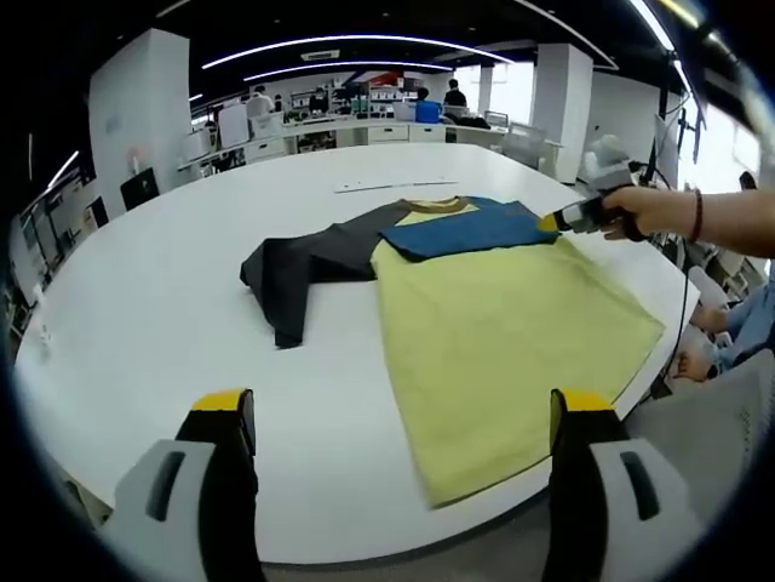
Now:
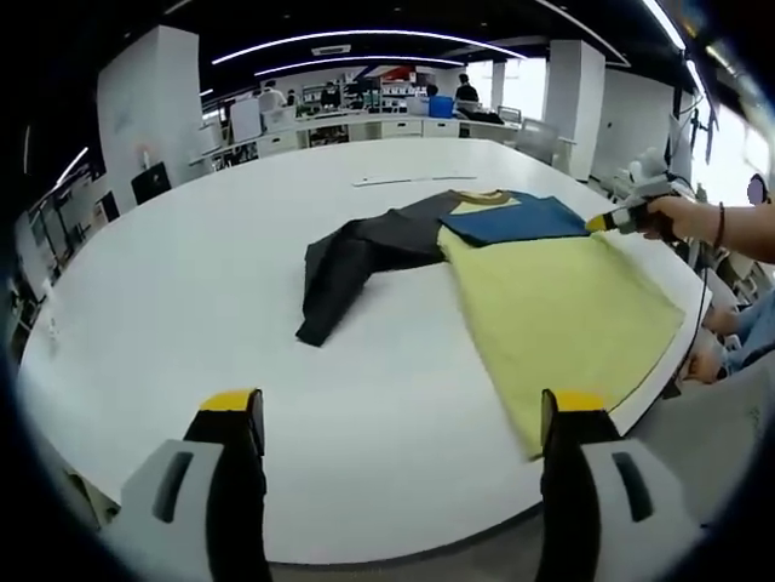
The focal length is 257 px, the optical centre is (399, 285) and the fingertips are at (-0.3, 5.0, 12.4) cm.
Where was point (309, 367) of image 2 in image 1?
[281, 372]
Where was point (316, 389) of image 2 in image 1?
[287, 394]
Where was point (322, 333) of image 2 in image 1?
[293, 339]
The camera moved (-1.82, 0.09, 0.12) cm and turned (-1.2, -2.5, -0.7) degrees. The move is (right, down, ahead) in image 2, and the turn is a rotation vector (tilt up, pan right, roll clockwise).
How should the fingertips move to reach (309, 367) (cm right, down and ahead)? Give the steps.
Match in image 1: (281, 372)
Lens distortion: too large to triangulate
Depth by eye: about 19.9 cm
Right of the camera: about -7.6 cm
Down from the camera: about 6.9 cm
Offset = (right, down, depth) - fingertips = (-7.6, 6.9, 19.9) - (-0.3, 5.0, 12.4) = (-7.3, 1.9, 7.5) cm
Would closing now pinch that exact spot? no
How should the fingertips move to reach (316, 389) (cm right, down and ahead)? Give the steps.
Match in image 1: (287, 394)
Lens distortion: too large to triangulate
Depth by eye: about 18.3 cm
Right of the camera: about -6.5 cm
Down from the camera: about 8.2 cm
Offset = (right, down, depth) - fingertips = (-6.5, 8.2, 18.3) - (-0.3, 5.0, 12.4) = (-6.2, 3.2, 5.9) cm
Would closing now pinch that exact spot? no
